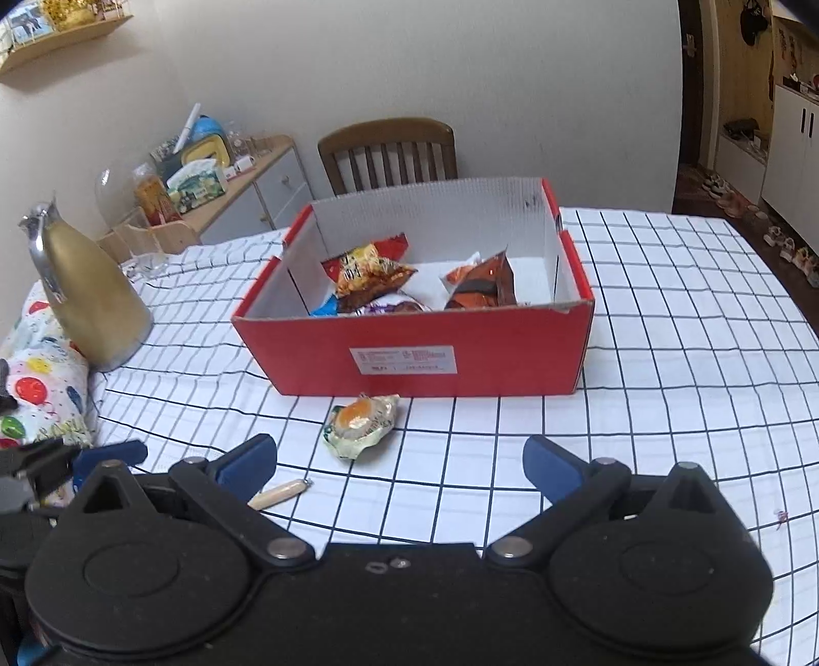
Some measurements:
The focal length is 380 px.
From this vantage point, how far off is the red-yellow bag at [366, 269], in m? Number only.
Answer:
0.375
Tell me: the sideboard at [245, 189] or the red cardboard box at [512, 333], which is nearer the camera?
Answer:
red cardboard box
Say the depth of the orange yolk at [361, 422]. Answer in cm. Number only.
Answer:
28.9
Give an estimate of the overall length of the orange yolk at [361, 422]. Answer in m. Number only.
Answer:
0.066
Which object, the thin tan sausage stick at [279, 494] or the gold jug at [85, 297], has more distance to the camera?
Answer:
gold jug
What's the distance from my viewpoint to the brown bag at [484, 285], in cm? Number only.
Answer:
28.4
